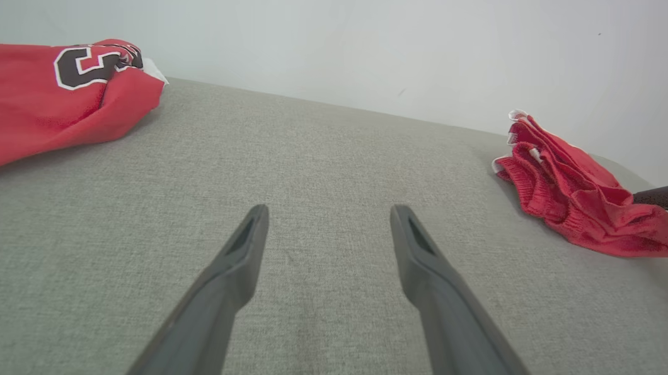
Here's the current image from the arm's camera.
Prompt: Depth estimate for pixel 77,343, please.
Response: 13 centimetres

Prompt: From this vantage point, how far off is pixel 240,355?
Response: 14 centimetres

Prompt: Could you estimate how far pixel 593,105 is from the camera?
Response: 68 centimetres

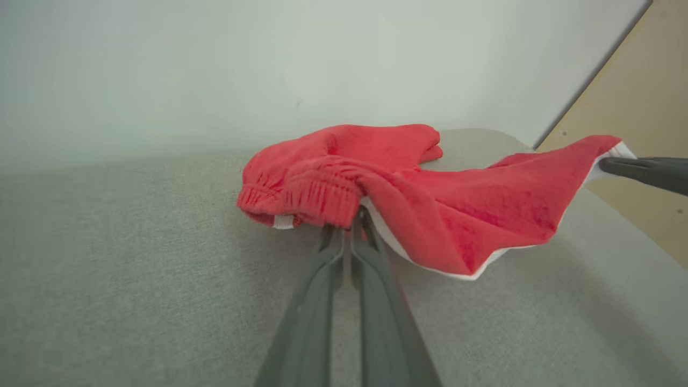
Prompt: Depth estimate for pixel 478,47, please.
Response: 55 centimetres

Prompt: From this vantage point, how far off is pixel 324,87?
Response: 43 centimetres

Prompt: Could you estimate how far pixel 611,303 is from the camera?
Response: 25 centimetres

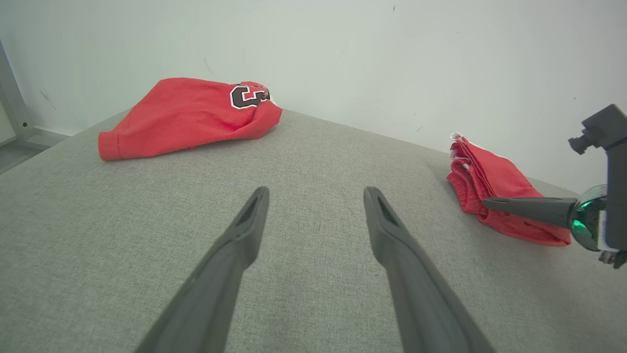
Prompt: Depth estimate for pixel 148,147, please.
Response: 25 centimetres

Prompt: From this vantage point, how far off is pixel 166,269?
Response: 17 centimetres

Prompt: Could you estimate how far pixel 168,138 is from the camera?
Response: 26 centimetres

